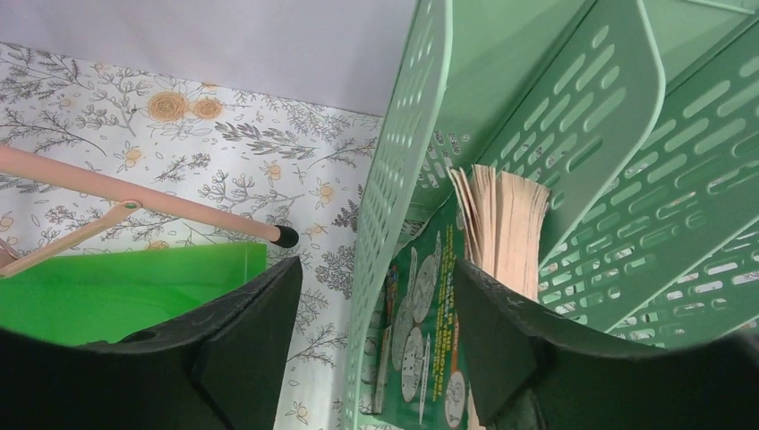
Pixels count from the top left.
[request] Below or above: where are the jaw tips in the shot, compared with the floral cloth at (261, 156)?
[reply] below
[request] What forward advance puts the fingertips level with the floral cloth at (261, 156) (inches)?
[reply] 9.0
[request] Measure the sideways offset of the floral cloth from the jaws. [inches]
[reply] 4.9 to the left
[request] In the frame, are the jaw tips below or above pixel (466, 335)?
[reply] above
